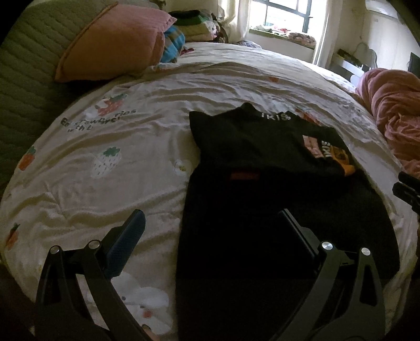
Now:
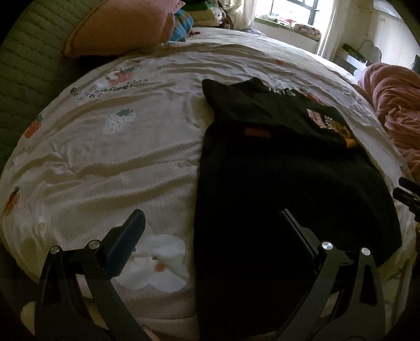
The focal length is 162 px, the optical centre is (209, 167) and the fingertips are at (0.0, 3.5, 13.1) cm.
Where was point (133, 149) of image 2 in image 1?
[118, 198]
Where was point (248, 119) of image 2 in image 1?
[235, 161]
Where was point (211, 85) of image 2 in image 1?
[198, 121]
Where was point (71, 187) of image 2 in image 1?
[64, 233]
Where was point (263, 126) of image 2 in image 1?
[250, 168]
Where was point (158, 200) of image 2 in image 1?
[143, 256]
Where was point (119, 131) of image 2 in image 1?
[105, 175]
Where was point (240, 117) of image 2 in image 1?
[226, 159]
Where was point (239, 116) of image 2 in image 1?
[225, 159]
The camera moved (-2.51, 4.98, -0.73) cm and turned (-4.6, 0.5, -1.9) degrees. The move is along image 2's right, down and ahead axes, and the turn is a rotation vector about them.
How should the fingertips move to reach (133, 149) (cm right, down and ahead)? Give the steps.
Same point in image 1: (118, 198)
Lens distortion: too large to triangulate
Depth by eye ≈ 21.5 cm
Right of the camera ≈ -11.1 cm
Down from the camera ≈ -2.6 cm
Offset = (right, down, depth) − fingertips = (-11.1, -2.6, 21.5) − (0.0, 3.5, 13.1) = (-11.1, -6.1, 8.4) cm
Between the fingers? no
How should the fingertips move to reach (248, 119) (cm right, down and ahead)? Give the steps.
Same point in image 1: (235, 161)
Lens distortion: too large to triangulate
Depth by eye ≈ 24.2 cm
Right of the camera ≈ 6.2 cm
Down from the camera ≈ -7.5 cm
Offset = (right, down, depth) − fingertips = (6.2, -7.5, 24.2) − (0.0, 3.5, 13.1) = (6.2, -11.0, 11.1) cm
Between the fingers? no
